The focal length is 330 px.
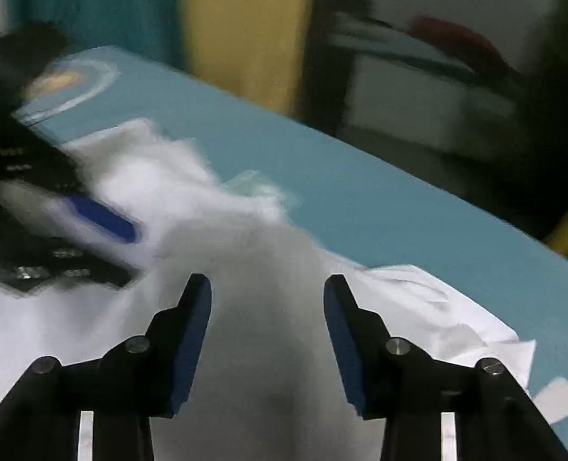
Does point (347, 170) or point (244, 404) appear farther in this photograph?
point (347, 170)

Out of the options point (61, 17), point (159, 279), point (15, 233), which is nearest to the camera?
point (15, 233)

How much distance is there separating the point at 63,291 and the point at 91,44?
655 mm

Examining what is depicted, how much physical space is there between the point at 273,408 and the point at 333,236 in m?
0.155

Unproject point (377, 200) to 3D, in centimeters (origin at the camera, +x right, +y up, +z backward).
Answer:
(9.4, 3.0, -31.8)

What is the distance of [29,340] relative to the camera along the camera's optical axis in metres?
0.173

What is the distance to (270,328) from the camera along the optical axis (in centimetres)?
19.1

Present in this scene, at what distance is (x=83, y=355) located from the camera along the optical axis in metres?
0.170

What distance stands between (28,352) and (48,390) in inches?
6.50

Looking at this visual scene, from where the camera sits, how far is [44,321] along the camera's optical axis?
0.595ft

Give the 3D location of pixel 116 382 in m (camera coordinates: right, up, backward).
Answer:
(-0.041, -0.040, -0.069)

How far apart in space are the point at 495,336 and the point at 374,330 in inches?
6.70

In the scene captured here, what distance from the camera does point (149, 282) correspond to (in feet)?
0.664

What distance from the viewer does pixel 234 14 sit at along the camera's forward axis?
417 millimetres

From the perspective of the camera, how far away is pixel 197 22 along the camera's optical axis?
17.32 inches

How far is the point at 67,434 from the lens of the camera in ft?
0.189

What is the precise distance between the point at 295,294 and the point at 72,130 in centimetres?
36.9

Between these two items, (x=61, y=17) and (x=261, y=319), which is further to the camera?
(x=61, y=17)

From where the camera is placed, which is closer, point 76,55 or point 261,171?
point 261,171

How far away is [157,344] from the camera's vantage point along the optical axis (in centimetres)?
8.8

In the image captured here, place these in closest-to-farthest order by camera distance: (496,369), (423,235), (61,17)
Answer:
(496,369) → (423,235) → (61,17)

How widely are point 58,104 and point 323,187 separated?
431mm

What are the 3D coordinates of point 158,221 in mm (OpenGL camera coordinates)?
(-95, 6, -234)
